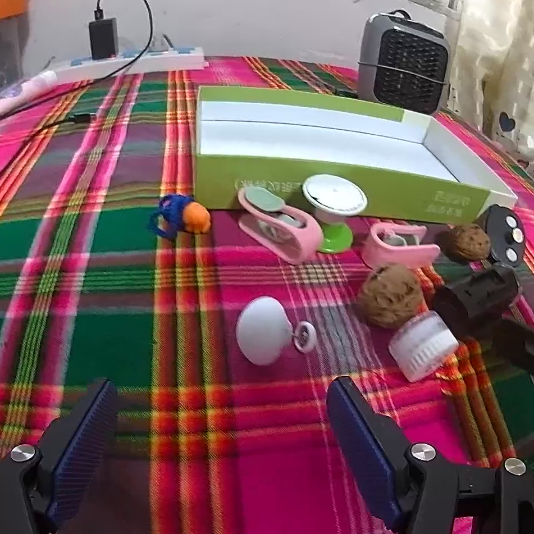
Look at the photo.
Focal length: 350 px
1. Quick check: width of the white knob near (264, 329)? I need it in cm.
roughly 2.3 cm
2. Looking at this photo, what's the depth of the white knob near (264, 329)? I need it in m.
0.124 m.
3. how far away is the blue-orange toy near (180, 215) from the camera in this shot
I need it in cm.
17.4 cm, roughly.
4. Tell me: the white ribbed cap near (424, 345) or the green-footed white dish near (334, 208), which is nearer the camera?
That would be the white ribbed cap.
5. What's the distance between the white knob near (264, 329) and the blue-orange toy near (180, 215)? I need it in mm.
Close to 82 mm.
